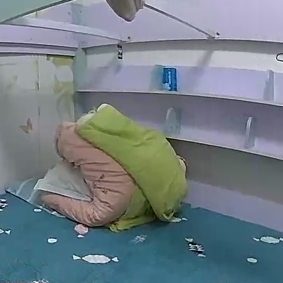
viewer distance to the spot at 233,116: 1.63 m.
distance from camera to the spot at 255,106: 1.56 m.
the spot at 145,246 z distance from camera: 1.30 m.
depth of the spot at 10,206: 1.58 m.
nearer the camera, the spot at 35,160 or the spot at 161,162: The spot at 161,162.
